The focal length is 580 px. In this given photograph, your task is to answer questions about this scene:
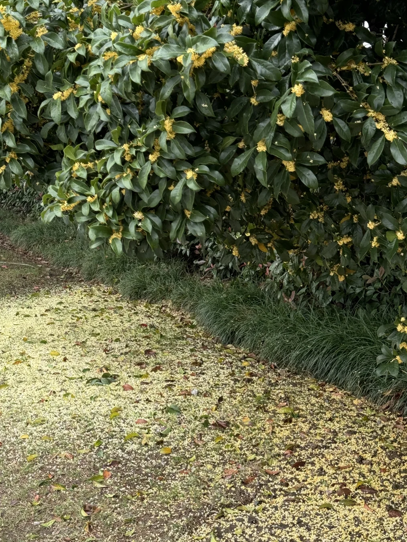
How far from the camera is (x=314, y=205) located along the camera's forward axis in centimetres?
272

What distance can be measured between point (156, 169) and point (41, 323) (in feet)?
10.8

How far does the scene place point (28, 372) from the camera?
4.05 m

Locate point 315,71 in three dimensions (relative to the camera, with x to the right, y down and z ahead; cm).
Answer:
(36, -65, 188)

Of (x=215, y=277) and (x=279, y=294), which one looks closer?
(x=279, y=294)

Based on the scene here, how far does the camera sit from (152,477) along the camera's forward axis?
2875mm

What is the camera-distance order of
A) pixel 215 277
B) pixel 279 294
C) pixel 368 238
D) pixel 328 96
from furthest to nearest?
pixel 215 277 → pixel 279 294 → pixel 368 238 → pixel 328 96

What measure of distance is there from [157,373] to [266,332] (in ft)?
2.75

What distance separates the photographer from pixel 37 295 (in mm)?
5823

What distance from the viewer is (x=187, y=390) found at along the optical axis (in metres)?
3.78

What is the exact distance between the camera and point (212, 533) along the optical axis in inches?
97.3

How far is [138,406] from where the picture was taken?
3573mm

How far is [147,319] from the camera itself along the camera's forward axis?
16.6ft

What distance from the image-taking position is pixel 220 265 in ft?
17.6

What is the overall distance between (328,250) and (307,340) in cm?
112

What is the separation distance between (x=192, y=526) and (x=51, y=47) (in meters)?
2.19

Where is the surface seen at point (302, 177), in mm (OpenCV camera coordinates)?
(358, -341, 2104)

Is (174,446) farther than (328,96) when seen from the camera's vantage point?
Yes

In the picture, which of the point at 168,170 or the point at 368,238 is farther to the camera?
the point at 368,238

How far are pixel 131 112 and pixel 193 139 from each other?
0.84 ft

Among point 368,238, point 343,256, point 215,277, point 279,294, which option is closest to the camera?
point 368,238

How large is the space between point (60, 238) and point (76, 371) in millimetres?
3660

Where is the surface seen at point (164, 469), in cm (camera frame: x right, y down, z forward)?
(-19, 100, 294)
